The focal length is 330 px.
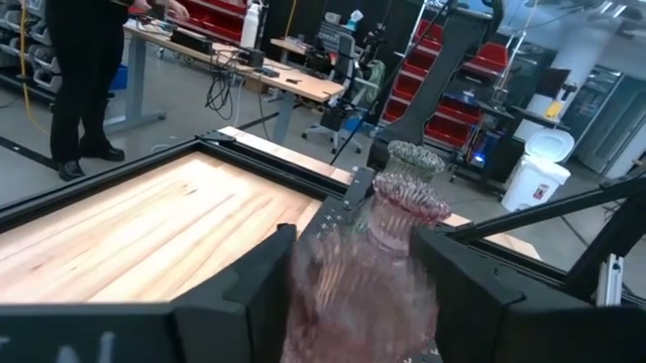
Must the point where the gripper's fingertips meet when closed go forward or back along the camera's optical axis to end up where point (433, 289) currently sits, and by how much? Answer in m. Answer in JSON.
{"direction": "back", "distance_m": 0.024}

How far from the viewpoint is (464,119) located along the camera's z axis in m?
4.345

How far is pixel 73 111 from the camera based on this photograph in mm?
1736

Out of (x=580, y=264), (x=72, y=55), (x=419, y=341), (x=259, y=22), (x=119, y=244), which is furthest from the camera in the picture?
(x=259, y=22)

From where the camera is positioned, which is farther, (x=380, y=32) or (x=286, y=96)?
(x=380, y=32)

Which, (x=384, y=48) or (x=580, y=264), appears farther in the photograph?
(x=384, y=48)

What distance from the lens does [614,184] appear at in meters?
0.489

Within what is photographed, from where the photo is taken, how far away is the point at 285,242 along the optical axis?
0.293 ft

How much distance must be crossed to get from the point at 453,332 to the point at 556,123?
177.67 inches

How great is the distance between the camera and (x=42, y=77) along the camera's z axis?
235.2cm

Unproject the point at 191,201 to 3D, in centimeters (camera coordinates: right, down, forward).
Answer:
(-19.9, 2.5, 48.3)

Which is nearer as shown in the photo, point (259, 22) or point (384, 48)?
point (259, 22)

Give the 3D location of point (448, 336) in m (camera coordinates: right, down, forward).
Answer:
(0.030, 0.037, 0.080)

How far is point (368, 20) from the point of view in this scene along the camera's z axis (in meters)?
4.150

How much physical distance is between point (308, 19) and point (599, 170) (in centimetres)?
439.7

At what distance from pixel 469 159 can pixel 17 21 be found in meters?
4.483

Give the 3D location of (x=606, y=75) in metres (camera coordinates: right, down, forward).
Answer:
(3.556, -1.389, 4.099)

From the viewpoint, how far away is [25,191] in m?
1.615

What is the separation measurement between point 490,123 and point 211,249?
168.39 inches

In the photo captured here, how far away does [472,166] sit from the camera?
13.670 ft

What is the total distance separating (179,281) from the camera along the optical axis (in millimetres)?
349

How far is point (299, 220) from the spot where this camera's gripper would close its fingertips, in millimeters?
424

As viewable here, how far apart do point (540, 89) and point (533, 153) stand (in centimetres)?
76.9

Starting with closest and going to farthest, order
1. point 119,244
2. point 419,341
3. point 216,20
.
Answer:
point 419,341
point 119,244
point 216,20

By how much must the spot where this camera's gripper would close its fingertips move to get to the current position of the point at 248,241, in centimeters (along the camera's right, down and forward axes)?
(-11.4, 5.8, 33.4)

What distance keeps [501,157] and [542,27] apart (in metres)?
1.758

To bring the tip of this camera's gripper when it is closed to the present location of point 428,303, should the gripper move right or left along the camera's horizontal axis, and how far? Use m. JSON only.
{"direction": "right", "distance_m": 0.018}
